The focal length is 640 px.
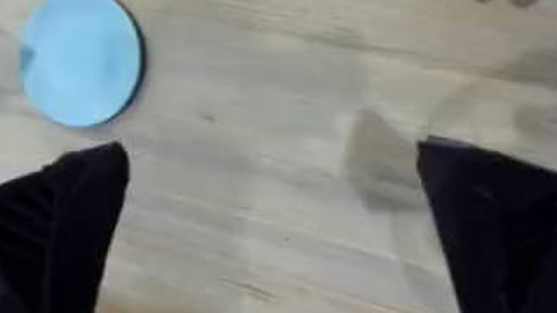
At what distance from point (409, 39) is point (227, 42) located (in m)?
0.14

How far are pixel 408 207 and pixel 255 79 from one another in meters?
0.15

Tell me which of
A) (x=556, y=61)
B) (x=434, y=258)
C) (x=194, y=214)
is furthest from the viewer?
(x=194, y=214)

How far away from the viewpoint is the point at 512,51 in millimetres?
439

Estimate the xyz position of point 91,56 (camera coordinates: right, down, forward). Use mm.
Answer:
(-155, -83, 520)

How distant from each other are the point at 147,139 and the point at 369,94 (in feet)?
0.61

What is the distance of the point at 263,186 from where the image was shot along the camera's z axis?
1.635 feet

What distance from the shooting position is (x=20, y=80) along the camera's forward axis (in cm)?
54.7

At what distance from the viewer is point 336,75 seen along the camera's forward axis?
473 millimetres

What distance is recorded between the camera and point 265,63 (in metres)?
0.49

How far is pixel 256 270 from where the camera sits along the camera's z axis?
50.7 cm

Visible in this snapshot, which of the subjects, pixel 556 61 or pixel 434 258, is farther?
pixel 434 258

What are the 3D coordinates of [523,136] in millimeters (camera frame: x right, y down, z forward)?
(169, -14, 444)

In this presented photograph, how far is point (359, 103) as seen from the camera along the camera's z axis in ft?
1.55

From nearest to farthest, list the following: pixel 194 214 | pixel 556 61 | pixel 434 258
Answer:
pixel 556 61 < pixel 434 258 < pixel 194 214

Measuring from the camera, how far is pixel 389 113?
0.47 m

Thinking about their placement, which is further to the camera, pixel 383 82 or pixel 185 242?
pixel 185 242

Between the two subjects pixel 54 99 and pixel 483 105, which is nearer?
pixel 483 105

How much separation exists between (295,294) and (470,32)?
0.24 meters

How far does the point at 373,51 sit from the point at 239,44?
10.4 cm

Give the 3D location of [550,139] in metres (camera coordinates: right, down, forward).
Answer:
(0.186, -0.012, 0.439)

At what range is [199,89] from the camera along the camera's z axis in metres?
0.50

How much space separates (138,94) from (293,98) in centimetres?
13.1
